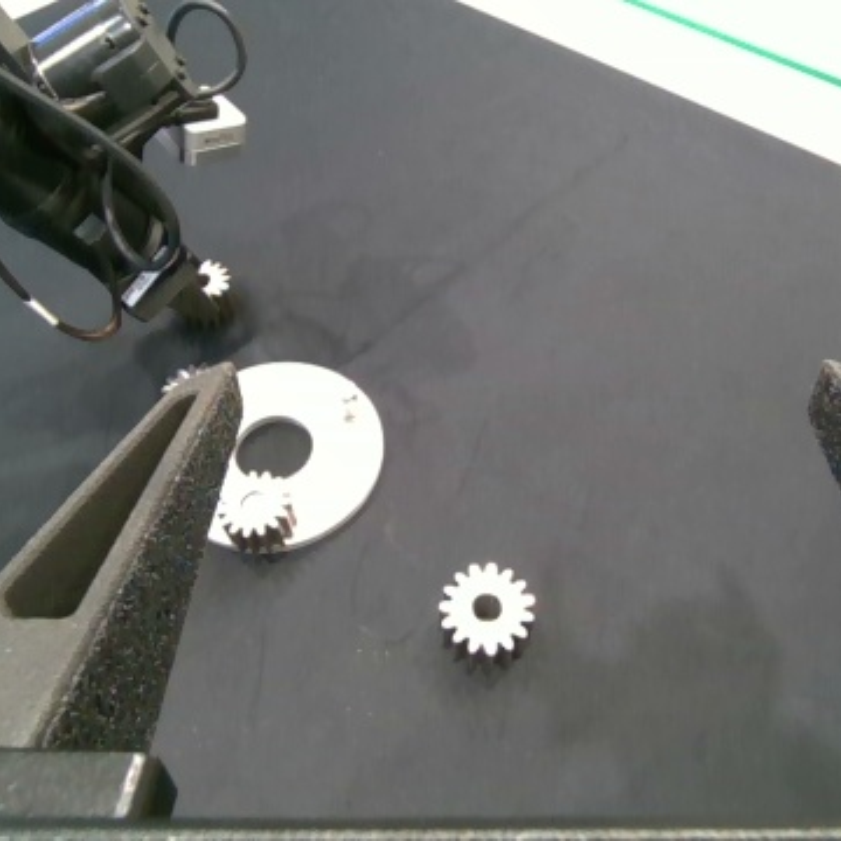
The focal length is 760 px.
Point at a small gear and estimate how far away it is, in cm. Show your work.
Position in the image: (484, 608)
Opposite edges: (472, 659), (499, 569)
Size in pixels = √((499 - 472)² + (659 - 569)²) = 94 px
Actual size ≈ 4.9 cm
Distance from the camera = focal length × actual size / size in pixels = 760 × 4.9 / 94 = 39.6 cm
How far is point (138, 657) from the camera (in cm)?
8.4
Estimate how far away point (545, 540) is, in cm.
45.8
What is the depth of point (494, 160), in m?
0.658
